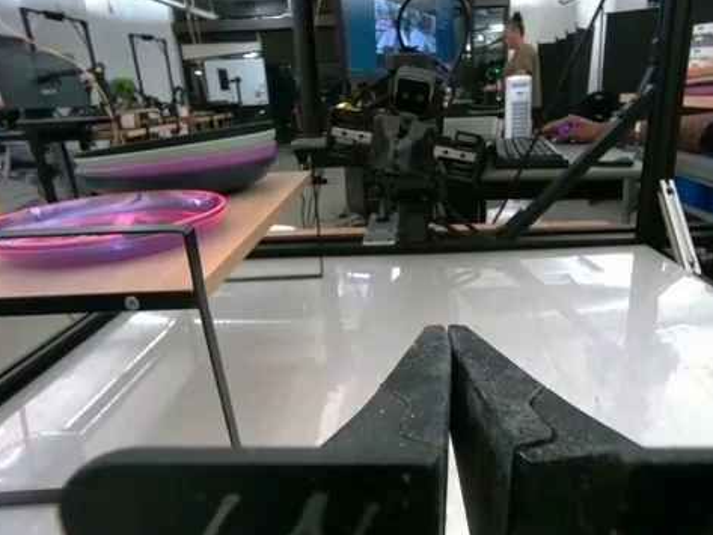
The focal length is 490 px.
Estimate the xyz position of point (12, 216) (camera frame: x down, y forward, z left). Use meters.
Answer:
(-0.035, 0.357, 0.235)

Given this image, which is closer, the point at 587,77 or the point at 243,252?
the point at 243,252

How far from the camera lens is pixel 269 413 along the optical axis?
385mm

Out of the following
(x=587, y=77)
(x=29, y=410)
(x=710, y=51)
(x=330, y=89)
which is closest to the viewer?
(x=29, y=410)

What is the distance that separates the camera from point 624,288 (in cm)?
55.0

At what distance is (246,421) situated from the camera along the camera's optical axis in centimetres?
37.9

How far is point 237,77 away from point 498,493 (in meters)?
4.42

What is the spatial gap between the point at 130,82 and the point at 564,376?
4.12m

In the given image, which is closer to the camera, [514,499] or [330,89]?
[514,499]

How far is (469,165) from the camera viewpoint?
565mm

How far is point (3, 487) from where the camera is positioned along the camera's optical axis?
1.107 ft

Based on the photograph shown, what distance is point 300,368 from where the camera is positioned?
44.6 centimetres

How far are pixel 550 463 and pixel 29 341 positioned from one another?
586 mm

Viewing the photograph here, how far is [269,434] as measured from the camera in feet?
1.18

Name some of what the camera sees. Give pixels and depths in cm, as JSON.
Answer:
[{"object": "single purple plate", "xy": [97, 211], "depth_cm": 39.0}]

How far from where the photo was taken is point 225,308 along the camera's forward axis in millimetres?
589

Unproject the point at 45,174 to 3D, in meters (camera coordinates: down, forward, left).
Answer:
(-0.618, 3.425, 2.046)

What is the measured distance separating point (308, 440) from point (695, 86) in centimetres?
252.8
